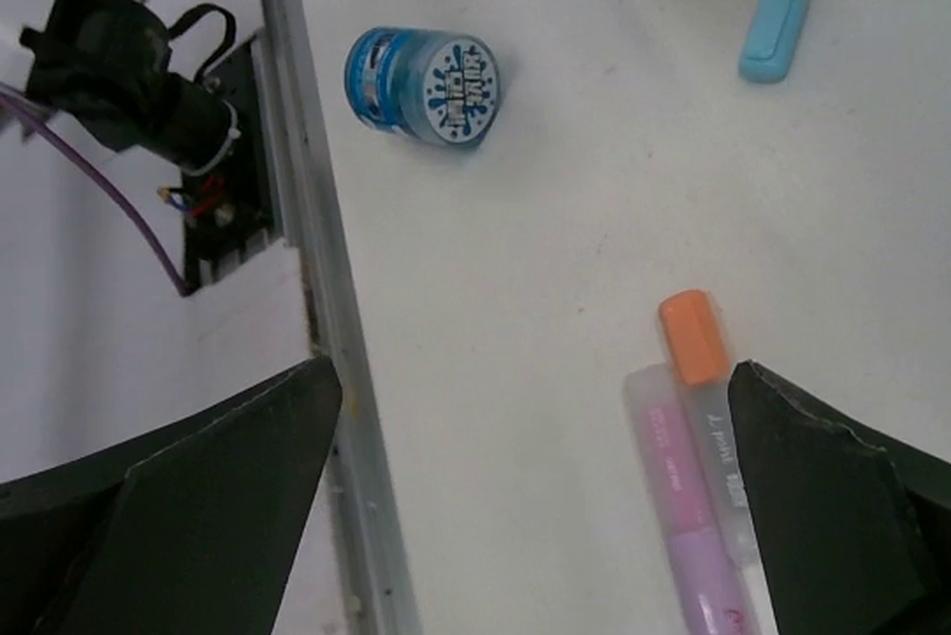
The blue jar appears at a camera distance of 37.6 centimeters.
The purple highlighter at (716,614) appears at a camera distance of 25.7 centimeters.
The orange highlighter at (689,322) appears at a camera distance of 30.1 centimeters.
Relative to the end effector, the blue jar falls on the left.
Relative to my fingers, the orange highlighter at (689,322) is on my right.
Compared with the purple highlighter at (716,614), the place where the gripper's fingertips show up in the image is higher.
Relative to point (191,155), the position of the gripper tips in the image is lower.
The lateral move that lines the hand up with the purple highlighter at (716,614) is 6.4 centimeters to the right.
